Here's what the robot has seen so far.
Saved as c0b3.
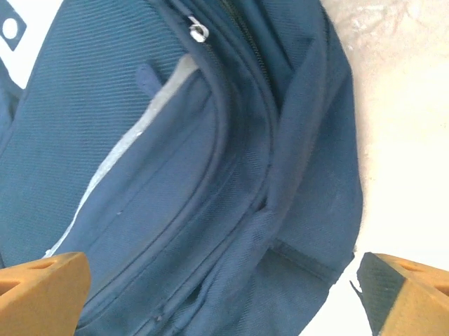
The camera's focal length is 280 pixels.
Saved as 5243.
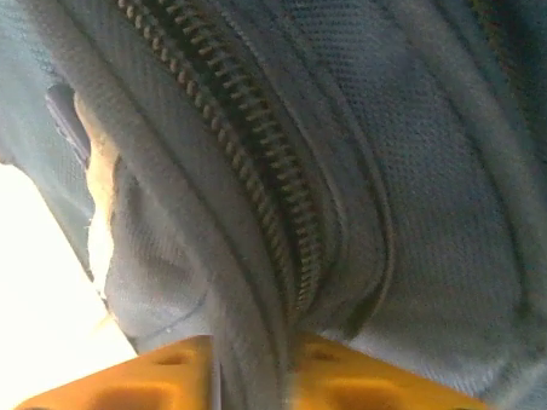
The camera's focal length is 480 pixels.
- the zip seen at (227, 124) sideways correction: left: 4 mm
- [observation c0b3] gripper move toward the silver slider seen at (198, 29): left: 14 mm, up: 72 mm and forward: 82 mm
